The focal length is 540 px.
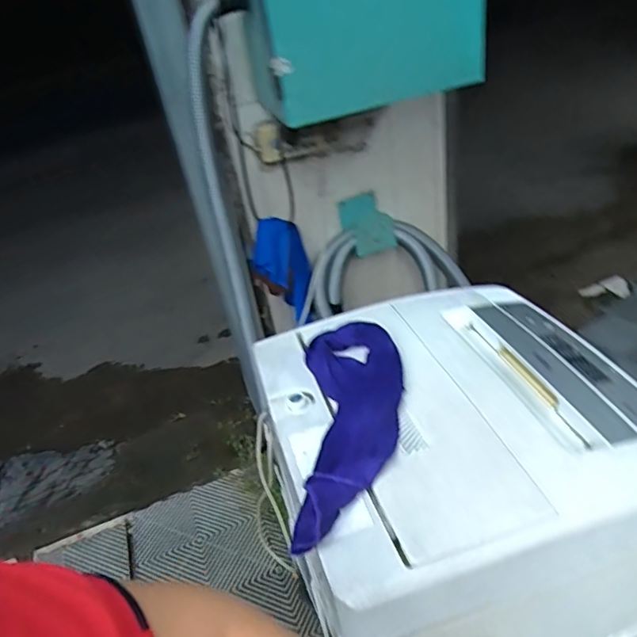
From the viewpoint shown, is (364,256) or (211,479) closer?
(364,256)

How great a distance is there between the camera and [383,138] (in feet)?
4.095

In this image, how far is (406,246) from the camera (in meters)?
1.280

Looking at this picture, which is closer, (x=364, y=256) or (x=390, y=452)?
(x=390, y=452)

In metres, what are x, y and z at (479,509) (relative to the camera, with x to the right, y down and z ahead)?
(0.173, 0.206, 0.579)

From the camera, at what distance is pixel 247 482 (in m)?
1.717

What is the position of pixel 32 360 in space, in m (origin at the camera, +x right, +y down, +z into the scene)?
(-1.288, 0.188, 2.424)

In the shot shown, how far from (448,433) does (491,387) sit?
0.369 feet

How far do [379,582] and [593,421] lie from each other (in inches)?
13.34

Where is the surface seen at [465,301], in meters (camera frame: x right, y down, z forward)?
(0.252, -0.029, 0.923)

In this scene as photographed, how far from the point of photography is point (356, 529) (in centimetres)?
57.9

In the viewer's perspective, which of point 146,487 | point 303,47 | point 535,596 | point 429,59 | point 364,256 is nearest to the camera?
point 535,596

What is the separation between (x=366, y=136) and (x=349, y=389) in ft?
2.350

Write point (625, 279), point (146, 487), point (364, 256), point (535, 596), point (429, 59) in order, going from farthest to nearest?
point (625, 279) → point (146, 487) → point (364, 256) → point (429, 59) → point (535, 596)

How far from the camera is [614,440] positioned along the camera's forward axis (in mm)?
640

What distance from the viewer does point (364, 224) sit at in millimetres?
1252

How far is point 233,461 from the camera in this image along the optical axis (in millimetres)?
1800

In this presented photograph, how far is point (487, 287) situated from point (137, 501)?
1.276m

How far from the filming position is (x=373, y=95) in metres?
1.007

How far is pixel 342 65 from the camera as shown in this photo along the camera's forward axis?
36.55 inches

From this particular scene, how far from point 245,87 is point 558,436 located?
0.870m

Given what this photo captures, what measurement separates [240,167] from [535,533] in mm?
945

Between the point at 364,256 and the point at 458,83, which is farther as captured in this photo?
the point at 364,256
